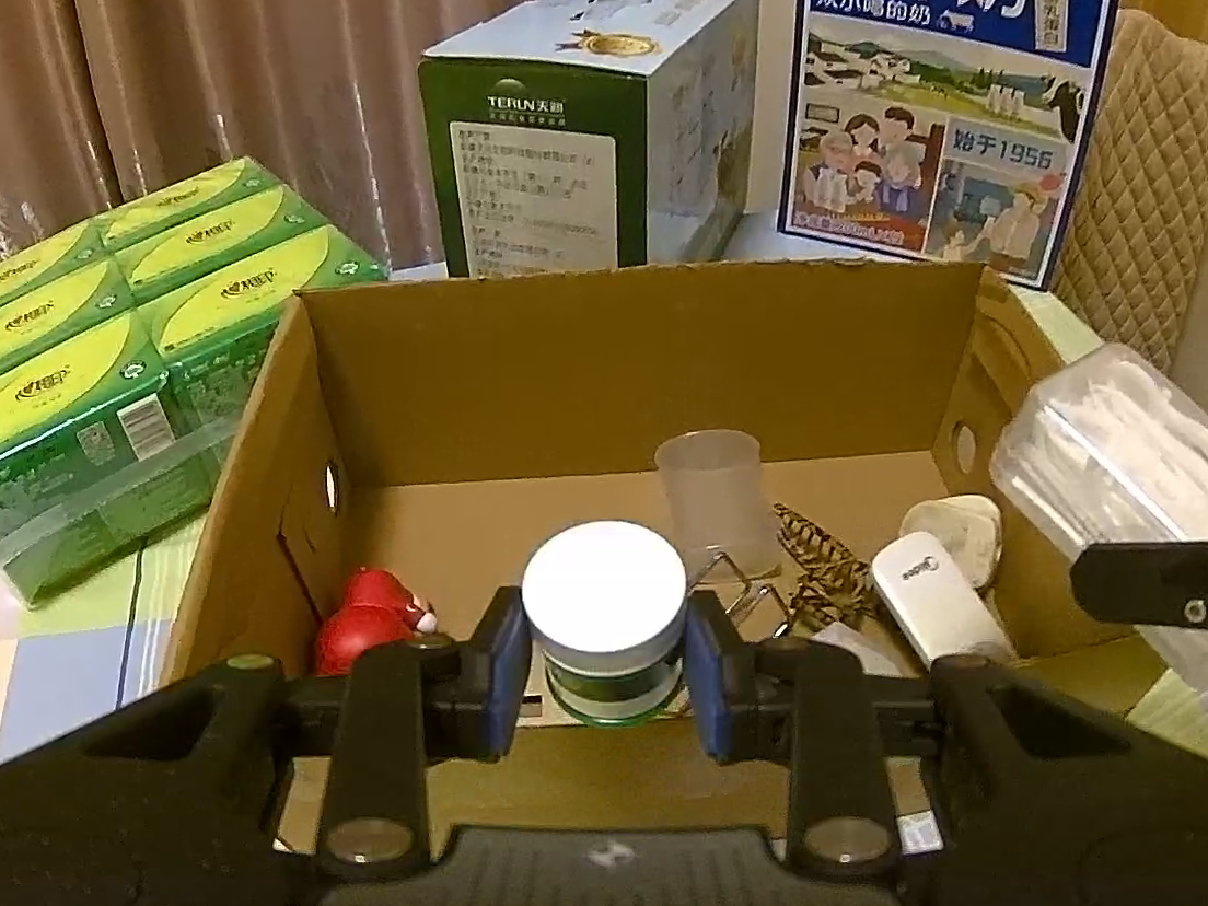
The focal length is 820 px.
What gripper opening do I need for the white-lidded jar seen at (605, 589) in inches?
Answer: 1.1 in.
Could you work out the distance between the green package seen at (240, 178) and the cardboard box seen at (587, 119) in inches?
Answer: 11.6 in.
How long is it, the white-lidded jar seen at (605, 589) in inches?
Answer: 1.6 in.
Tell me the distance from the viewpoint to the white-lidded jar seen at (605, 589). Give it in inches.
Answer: 5.7 in.
